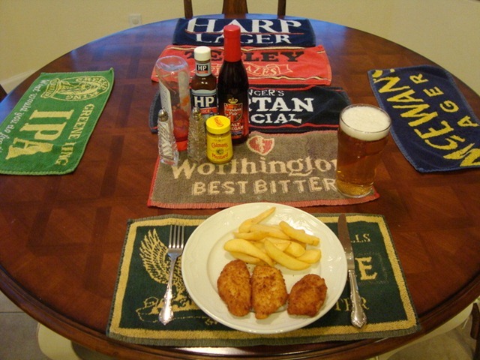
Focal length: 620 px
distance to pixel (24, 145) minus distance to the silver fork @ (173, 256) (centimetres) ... 25
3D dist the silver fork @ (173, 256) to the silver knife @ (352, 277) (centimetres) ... 30
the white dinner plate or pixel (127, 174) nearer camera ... white dinner plate
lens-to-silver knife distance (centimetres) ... 100
